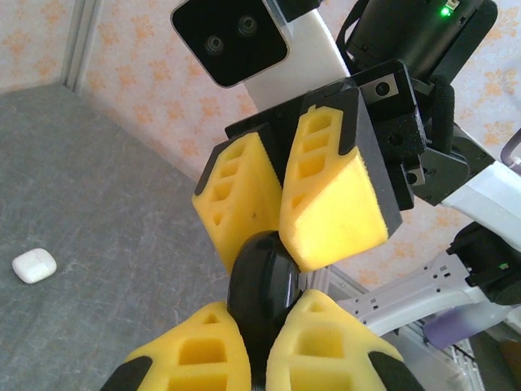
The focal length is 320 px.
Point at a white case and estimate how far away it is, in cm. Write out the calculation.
Position in the image: (34, 266)
Opposite edges: (27, 252), (41, 280)
Span in the image = √((41 − 27)² + (280 − 252)²) = 31 px
Real span ≈ 4.4 cm
Distance = focal length × real span / span in the image = 320 × 4.4 / 31 = 45.4 cm
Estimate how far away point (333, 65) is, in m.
0.153
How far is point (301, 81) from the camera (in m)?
0.158
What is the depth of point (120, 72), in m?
0.763
